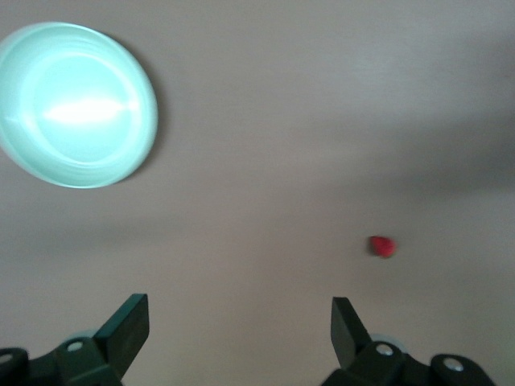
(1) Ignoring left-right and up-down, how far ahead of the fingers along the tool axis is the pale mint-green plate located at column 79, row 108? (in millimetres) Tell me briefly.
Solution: The pale mint-green plate: 255 mm.
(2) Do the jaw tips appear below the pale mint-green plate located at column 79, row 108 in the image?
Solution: Yes.
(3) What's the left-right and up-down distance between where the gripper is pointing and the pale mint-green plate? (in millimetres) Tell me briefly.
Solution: Roughly 227 mm to the left and 156 mm up.
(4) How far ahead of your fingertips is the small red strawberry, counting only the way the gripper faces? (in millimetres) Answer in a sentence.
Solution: The small red strawberry is 308 mm ahead.
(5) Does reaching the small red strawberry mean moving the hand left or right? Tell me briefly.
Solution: The small red strawberry? right.
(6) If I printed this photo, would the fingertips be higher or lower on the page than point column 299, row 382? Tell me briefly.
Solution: The fingertips are higher in the photo.
